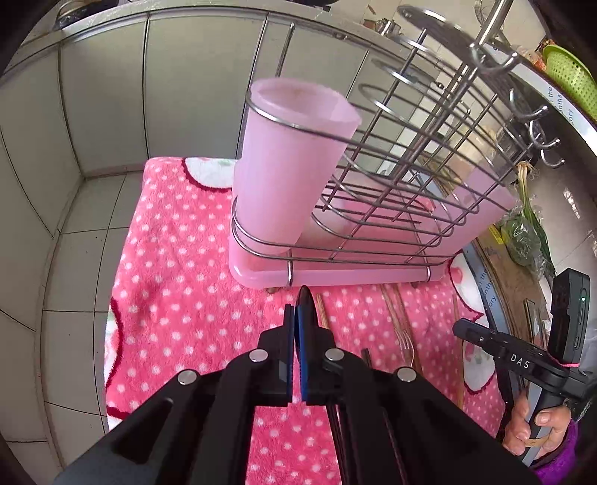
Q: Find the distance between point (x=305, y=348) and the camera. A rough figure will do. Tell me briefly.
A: The camera is 9cm from point (x=305, y=348).
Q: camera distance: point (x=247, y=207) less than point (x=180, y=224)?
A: Yep.
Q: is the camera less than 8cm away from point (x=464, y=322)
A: Nope.
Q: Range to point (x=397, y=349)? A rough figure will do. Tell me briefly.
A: I'd say 22cm.
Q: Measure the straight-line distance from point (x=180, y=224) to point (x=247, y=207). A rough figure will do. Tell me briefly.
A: It's about 11cm.
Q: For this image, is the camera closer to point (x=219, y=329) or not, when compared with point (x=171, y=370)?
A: Nope.
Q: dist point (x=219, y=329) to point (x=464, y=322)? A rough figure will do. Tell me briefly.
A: Straight line: 25cm.
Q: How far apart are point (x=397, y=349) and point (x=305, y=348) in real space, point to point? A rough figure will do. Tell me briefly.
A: approx 19cm
